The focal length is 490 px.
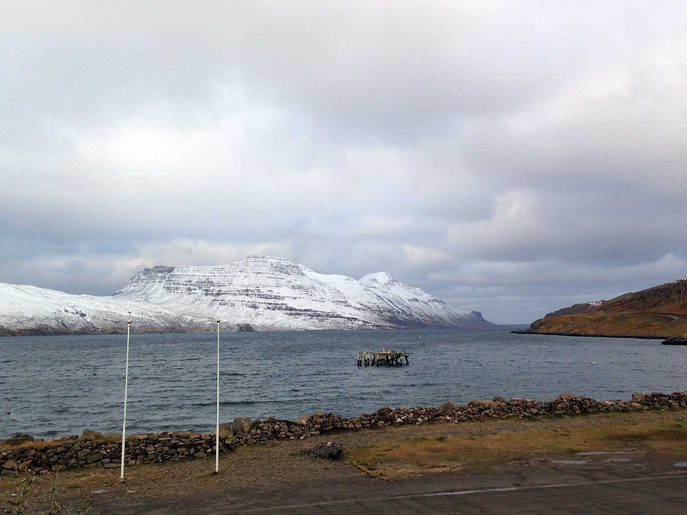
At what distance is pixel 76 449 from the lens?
20031 millimetres

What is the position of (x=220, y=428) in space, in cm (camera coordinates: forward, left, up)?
(2402, 608, -848)

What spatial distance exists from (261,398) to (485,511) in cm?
3806

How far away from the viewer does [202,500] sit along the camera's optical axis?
1531cm

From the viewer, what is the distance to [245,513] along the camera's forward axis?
45.3ft

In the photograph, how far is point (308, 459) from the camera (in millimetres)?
20016

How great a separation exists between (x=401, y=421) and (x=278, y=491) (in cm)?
1238

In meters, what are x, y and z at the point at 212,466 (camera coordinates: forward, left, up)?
(19.44, 5.25, -8.37)

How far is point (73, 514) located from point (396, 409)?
59.7ft

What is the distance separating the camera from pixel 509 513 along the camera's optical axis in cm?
1312

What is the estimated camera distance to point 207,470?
62.2 feet

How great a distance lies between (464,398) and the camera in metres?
46.3

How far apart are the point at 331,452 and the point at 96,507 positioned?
874 cm

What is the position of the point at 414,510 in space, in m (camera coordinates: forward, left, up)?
(13.58, -1.98, -7.08)

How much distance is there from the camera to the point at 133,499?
15.6 meters

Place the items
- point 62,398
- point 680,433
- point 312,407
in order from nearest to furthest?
1. point 680,433
2. point 312,407
3. point 62,398

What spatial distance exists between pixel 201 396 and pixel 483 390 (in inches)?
1164

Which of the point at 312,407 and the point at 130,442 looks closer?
the point at 130,442

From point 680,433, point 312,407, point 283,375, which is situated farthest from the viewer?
point 283,375

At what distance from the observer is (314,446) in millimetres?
21281

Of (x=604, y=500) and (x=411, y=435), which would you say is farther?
(x=411, y=435)

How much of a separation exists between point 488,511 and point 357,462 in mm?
6943

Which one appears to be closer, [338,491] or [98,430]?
[338,491]
